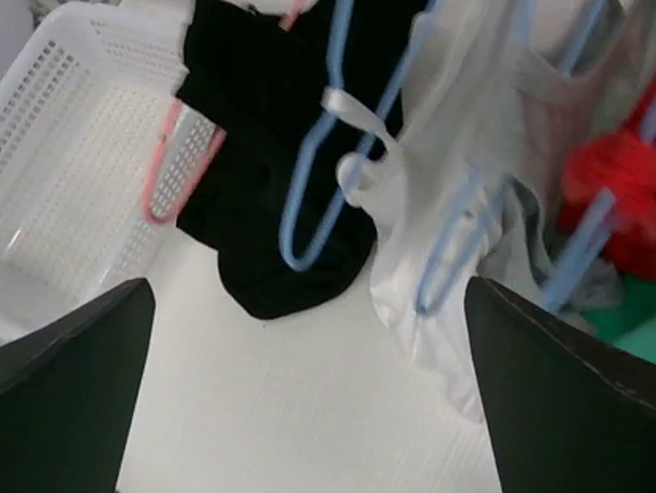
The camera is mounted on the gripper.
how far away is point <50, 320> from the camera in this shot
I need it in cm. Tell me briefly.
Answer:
The distance from the camera to point <50, 320> is 62.8 centimeters.
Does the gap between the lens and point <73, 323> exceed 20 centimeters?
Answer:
No.
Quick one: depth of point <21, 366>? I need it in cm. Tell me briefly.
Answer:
The distance between the lens and point <21, 366> is 9.1 centimeters.
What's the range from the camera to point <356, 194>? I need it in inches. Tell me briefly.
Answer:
Along the camera's viewing axis, point <356, 194> is 16.1 inches out.
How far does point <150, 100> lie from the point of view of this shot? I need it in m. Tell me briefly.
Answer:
The distance between the lens and point <150, 100> is 0.742 meters.
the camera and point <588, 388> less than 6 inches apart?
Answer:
Yes.
